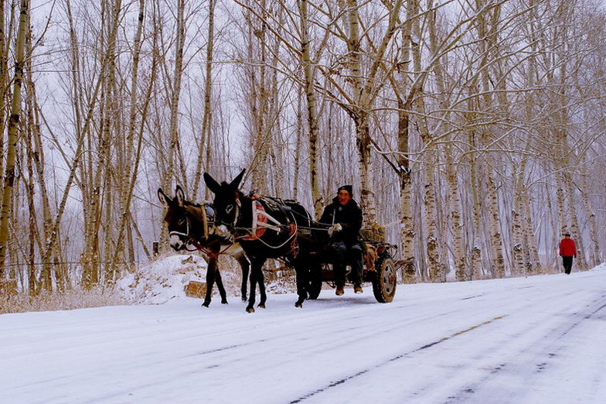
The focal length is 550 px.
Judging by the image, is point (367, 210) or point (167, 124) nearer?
point (367, 210)

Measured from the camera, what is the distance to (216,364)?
351cm

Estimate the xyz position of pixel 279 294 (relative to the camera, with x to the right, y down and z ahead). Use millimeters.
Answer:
(-513, 2009, 11938)

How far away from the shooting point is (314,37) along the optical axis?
59.7 feet

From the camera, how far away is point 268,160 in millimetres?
31266

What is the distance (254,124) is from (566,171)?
50.2 ft

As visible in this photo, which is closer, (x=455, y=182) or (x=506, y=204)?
(x=455, y=182)

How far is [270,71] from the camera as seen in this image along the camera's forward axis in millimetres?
21906

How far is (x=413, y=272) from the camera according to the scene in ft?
55.0

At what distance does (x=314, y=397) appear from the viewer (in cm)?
272

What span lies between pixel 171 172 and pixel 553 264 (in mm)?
49029

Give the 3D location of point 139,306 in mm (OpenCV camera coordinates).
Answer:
(-2494, 1586, 8375)

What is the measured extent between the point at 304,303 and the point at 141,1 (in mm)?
8992

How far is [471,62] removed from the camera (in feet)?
51.3

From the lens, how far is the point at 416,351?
399cm

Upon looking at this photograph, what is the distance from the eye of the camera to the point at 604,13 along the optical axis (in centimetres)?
3153

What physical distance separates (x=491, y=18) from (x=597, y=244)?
816 inches

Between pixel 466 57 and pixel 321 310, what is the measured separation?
15601 mm

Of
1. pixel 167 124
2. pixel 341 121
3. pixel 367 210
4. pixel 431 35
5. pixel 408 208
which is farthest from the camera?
pixel 341 121

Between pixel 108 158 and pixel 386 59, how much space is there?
7.79 m

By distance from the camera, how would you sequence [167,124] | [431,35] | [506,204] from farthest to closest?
[506,204] > [167,124] > [431,35]

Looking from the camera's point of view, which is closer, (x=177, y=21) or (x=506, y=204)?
(x=177, y=21)

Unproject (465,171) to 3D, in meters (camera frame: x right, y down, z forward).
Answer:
(13.14, -2.47, 44.34)
